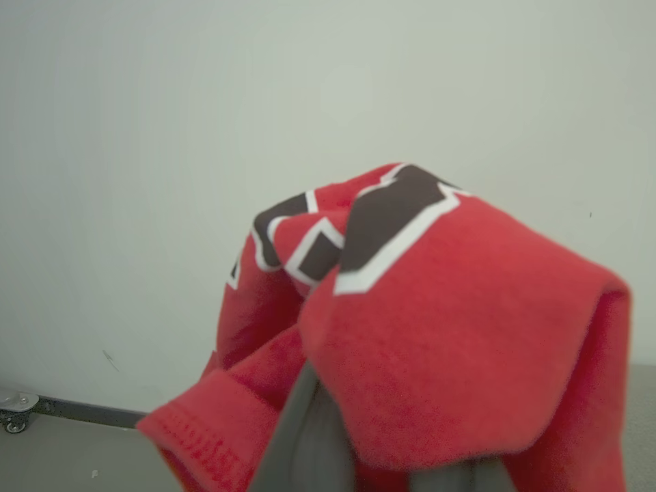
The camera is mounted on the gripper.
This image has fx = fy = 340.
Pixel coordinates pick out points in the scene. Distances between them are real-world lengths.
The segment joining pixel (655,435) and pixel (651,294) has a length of 0.294 meters.
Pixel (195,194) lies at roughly 0.574 meters from the camera.
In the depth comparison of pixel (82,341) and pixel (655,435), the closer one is pixel (655,435).
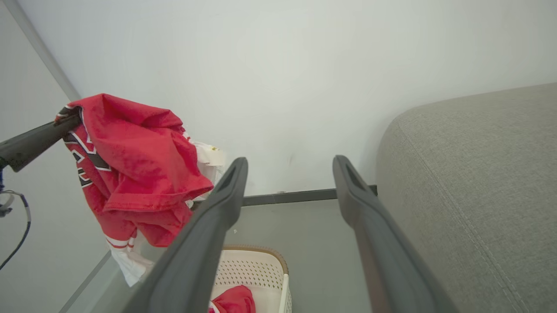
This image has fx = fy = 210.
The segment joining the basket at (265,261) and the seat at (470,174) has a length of 0.406 meters.
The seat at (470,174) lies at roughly 0.258 meters from the camera.
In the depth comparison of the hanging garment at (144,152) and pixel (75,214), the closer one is the hanging garment at (144,152).
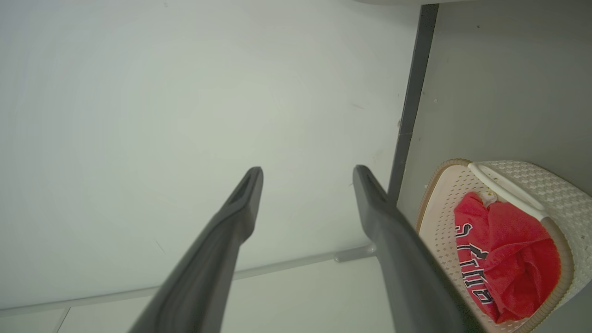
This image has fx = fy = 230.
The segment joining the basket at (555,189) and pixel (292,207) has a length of 0.597 meters.
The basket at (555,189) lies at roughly 0.271 meters from the camera.
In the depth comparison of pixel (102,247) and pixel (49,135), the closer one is pixel (49,135).
